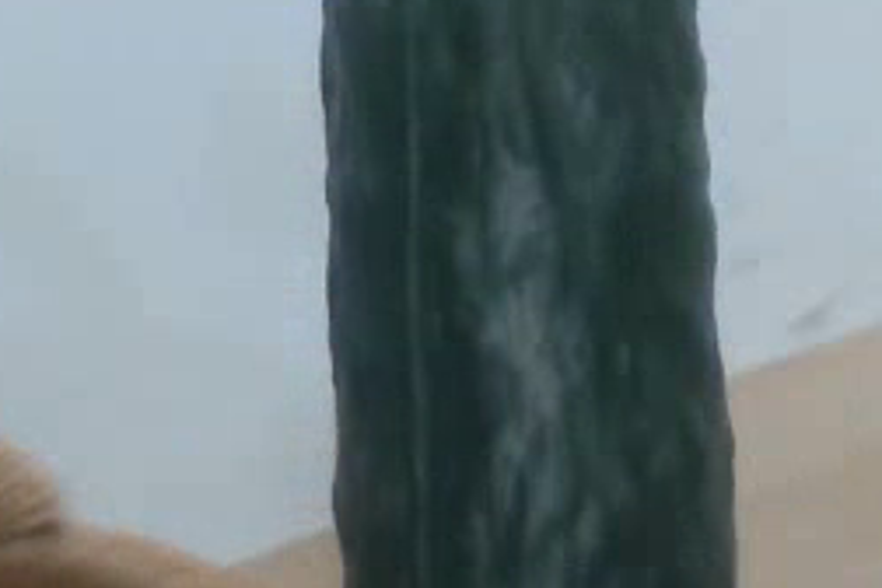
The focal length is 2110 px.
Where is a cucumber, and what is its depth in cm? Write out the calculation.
Pixel: (533, 421)
Edge pixels: (333, 383), (718, 369)
Size in pixels = √((718 − 333)² + (383 − 369)²) = 385 px
Actual size ≈ 3.1 cm
Distance from the camera = focal length × actual size / size in pixels = 2110 × 3.1 / 385 = 17.0 cm
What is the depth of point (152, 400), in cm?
43.8
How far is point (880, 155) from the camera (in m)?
0.371
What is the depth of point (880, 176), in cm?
37.0
